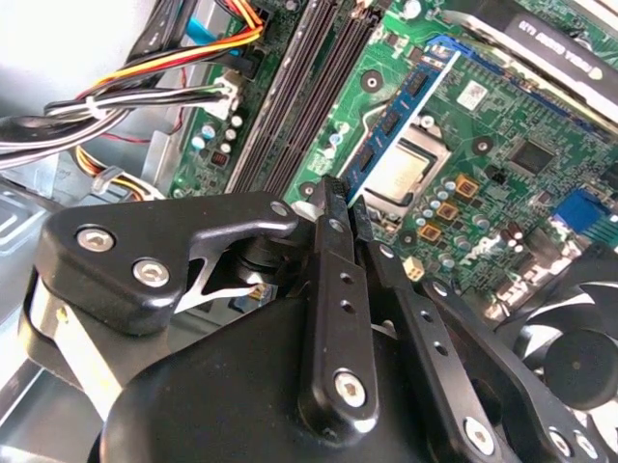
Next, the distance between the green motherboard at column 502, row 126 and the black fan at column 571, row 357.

125 mm

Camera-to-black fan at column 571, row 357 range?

180 mm

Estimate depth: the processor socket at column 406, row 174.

228 mm

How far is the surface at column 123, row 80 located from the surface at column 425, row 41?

147 mm

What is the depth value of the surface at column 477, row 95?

207 mm

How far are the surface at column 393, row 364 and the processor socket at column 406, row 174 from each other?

161 mm

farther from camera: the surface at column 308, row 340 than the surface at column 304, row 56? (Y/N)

N

